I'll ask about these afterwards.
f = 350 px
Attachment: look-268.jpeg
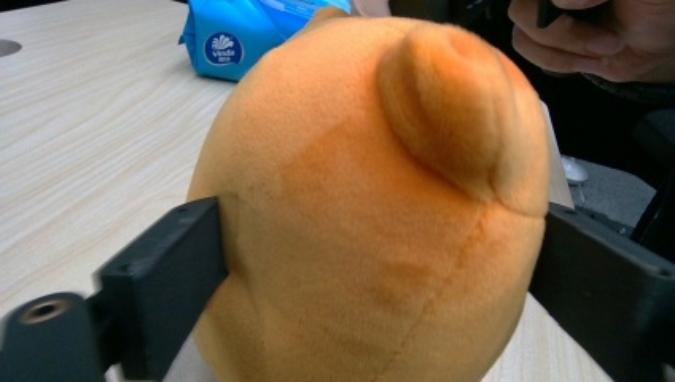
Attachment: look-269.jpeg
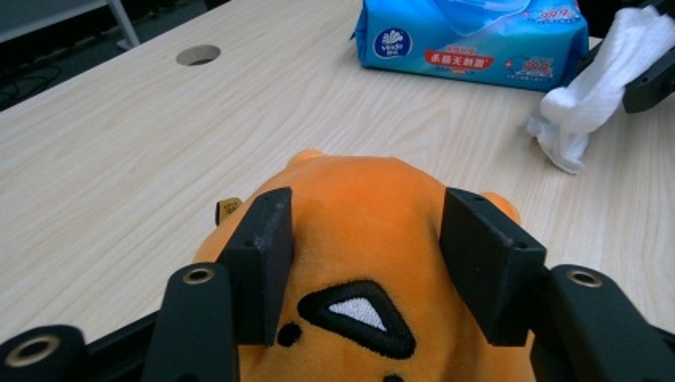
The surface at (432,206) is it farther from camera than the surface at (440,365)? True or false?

true

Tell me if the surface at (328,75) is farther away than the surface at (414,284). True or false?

true

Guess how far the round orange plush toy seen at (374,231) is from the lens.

It's about 9.7 cm away.

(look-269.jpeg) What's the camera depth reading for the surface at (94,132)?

Looks like 29.9 cm.

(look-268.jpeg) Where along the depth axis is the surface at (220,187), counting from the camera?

Roughly 8.1 cm from the viewpoint.

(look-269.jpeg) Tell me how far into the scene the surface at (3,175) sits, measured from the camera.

Looks like 26.6 cm.

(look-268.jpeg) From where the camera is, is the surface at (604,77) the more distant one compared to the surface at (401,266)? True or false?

true

